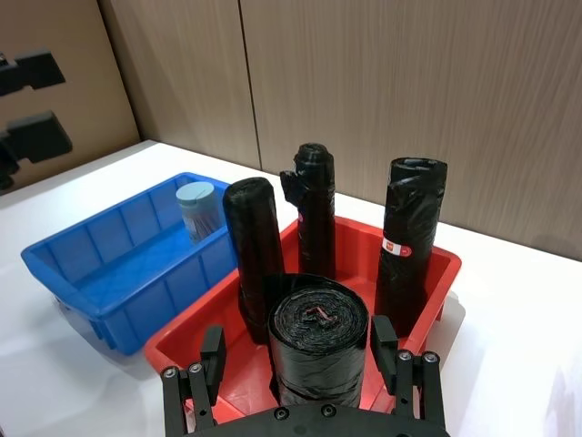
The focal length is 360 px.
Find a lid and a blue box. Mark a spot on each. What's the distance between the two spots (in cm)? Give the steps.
Lid: at (196, 193), depth ≈ 44.9 cm
Blue box: at (125, 268), depth ≈ 46.5 cm
Difference in the image plane ≈ 13.7 cm
Depth difference = 46.5 - 44.9 = 1.6 cm
Straight-line distance = √(difference in the image plane² + depth difference²) = √(13.7² + 1.6²) = 13.8 cm
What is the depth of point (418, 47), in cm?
41.5
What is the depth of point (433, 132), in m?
0.452
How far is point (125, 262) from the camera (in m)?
0.473
